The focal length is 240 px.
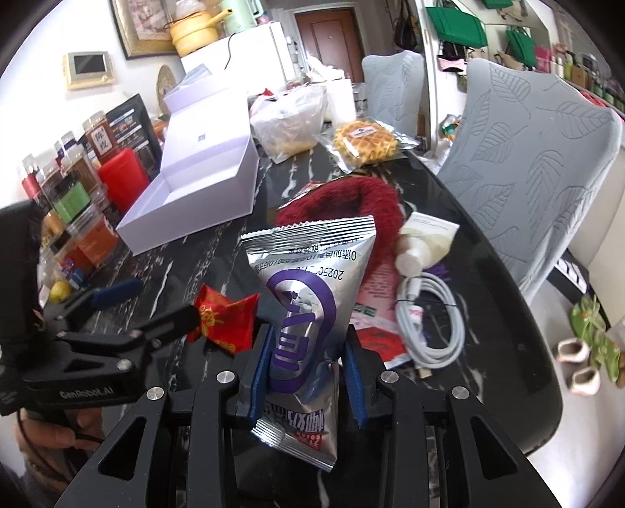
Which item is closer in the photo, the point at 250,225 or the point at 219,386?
the point at 219,386

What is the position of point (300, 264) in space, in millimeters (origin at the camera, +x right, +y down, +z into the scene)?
(-3, -1, 99)

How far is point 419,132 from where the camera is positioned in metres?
1.83

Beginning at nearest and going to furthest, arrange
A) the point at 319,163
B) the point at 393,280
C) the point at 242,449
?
the point at 242,449 → the point at 393,280 → the point at 319,163

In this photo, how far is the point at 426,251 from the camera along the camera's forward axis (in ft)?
0.54

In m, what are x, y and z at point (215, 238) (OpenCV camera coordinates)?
(-0.116, -0.035, 0.289)

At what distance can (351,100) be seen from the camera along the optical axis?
353 millimetres

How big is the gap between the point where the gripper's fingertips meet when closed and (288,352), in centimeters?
4.3

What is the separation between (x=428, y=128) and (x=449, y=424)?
7.440 feet

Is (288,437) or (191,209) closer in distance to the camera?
(288,437)

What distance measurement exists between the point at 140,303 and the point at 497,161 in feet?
2.16

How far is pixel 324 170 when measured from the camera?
35.2 centimetres

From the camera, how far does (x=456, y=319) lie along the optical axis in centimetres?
14.3

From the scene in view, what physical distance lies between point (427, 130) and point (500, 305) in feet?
7.05

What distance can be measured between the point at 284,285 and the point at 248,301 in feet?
0.29

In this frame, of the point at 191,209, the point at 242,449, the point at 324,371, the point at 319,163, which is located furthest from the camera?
the point at 319,163

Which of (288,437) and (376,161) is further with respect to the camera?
(376,161)

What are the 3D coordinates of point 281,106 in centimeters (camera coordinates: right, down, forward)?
(-4.8, -29.6, 37.2)

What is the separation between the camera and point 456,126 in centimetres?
142.2

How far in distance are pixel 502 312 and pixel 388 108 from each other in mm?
708

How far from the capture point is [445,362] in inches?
4.81

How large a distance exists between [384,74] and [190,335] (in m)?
0.93

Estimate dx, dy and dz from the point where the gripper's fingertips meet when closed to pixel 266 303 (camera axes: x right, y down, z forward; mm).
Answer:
(-36, -6, 74)

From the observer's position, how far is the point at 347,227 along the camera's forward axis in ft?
0.34

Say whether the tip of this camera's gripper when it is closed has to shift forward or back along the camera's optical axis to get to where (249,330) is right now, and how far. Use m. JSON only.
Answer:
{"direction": "forward", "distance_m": 0.042}

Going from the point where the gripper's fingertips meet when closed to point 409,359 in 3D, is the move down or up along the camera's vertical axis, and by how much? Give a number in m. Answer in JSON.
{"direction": "down", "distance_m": 0.022}

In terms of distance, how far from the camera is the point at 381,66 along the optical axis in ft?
2.07
